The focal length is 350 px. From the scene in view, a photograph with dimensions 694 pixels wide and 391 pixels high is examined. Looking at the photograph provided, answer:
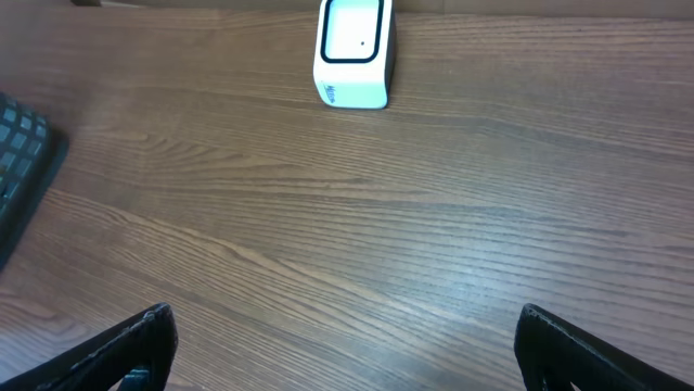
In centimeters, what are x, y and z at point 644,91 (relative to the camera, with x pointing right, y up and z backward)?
(31.9, 10.8, -37.0)

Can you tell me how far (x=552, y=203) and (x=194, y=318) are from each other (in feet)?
1.402

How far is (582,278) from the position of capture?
33.0 centimetres

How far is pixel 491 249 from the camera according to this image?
361 mm

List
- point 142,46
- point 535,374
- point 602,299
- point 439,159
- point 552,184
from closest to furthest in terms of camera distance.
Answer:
point 535,374 → point 602,299 → point 552,184 → point 439,159 → point 142,46

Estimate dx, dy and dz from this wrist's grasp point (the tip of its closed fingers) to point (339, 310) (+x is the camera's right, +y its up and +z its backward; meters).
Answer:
(-0.004, -0.091, -0.288)

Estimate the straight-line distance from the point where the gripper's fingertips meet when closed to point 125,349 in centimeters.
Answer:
5.1

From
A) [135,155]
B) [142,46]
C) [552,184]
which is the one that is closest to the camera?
[552,184]

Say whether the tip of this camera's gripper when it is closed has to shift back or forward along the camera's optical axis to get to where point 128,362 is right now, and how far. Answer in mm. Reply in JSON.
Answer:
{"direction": "back", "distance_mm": 20}

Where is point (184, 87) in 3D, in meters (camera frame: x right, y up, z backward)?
(-0.259, 0.173, -0.570)

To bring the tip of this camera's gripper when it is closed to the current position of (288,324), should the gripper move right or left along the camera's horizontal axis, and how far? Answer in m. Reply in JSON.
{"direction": "left", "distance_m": 0.061}

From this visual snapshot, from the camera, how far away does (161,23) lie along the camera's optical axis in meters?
0.648

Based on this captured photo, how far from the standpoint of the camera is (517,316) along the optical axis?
1.098ft

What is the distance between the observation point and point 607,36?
40.2 centimetres

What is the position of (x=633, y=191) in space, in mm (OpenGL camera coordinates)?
(284, 2, -342)

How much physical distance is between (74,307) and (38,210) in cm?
20.2

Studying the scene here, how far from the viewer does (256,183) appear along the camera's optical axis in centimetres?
46.9

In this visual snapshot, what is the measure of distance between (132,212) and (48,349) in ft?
0.688

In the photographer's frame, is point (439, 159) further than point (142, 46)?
No

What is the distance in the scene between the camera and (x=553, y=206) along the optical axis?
358 mm

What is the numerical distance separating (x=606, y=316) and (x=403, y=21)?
0.423 m

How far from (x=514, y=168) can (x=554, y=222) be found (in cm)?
6.8

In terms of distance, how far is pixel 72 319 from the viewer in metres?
0.480

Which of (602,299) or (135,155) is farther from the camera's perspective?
(135,155)

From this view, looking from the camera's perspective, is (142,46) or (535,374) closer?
(535,374)

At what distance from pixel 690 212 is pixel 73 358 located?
0.453 m

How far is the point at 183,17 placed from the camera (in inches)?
24.98
